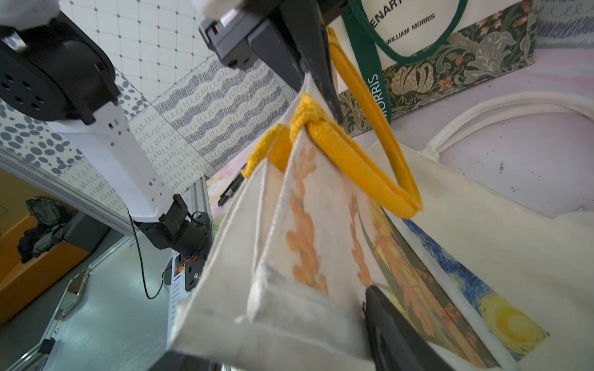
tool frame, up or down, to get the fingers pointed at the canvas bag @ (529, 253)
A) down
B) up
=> A
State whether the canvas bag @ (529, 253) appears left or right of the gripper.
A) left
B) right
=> B
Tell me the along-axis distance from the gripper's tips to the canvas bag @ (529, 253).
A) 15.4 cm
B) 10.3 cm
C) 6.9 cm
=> B
